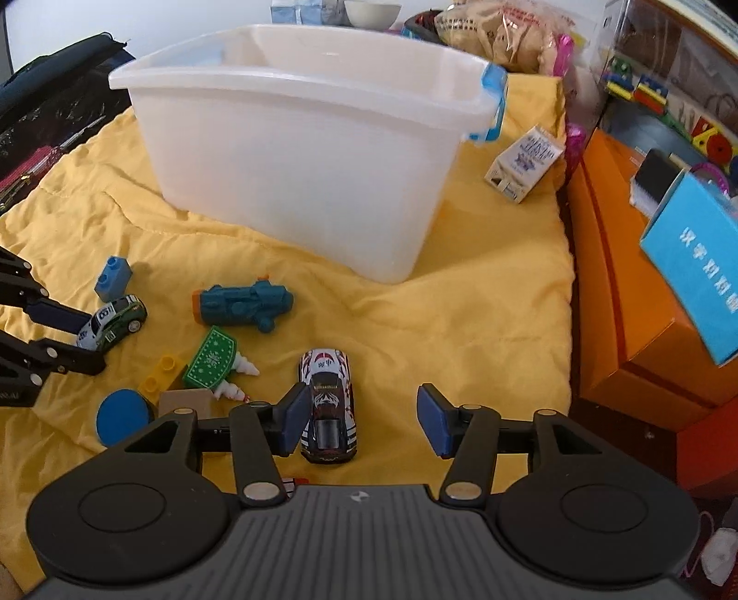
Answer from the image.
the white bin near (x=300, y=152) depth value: 17.4 centimetres
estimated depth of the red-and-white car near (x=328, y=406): 16.7 centimetres
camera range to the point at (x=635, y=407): 19.6 centimetres
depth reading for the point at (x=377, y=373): 19.5 centimetres
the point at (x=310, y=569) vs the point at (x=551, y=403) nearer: the point at (x=310, y=569)
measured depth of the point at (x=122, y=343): 19.0 centimetres
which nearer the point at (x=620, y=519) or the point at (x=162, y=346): the point at (x=620, y=519)
